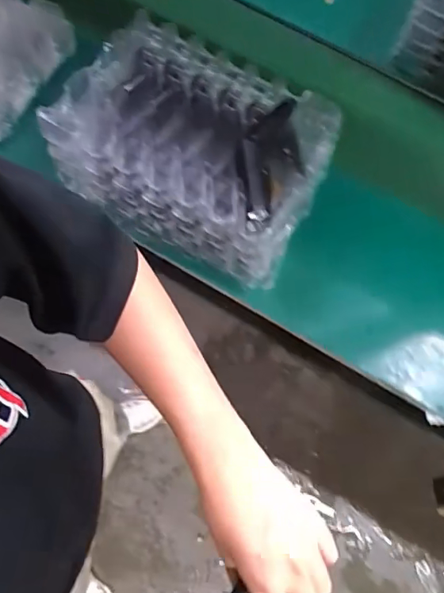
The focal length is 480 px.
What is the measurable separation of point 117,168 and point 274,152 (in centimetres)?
22.9

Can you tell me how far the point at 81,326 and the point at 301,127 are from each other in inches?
19.00

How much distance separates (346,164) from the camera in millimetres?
1077

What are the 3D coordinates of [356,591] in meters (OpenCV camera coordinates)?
(0.356, 0.777, 1.273)

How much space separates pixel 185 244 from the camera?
30.20 inches

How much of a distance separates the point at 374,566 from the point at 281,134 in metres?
1.194

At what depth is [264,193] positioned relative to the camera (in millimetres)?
688

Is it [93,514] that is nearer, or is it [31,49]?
[93,514]

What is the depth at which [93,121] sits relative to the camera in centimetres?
72.1

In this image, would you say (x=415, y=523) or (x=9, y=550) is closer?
(x=9, y=550)

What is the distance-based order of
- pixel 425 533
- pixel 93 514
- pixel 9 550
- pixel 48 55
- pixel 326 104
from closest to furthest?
pixel 9 550 < pixel 93 514 < pixel 326 104 < pixel 48 55 < pixel 425 533

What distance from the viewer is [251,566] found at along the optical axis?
33.6 centimetres

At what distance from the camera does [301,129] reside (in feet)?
2.311

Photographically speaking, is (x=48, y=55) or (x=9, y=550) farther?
(x=48, y=55)

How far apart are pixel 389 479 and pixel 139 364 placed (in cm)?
132.9

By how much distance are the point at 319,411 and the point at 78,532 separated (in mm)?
1126

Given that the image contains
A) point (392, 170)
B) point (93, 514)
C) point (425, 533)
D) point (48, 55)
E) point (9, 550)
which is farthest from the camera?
point (425, 533)

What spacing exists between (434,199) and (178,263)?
0.617 metres

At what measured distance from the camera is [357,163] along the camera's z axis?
3.533 ft

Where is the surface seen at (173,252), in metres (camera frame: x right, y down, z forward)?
(-0.081, -0.074, 0.807)

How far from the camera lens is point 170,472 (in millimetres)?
1317

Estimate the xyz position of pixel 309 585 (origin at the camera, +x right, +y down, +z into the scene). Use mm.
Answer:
(63, 205, 344)

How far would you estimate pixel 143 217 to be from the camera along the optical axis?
0.786 metres
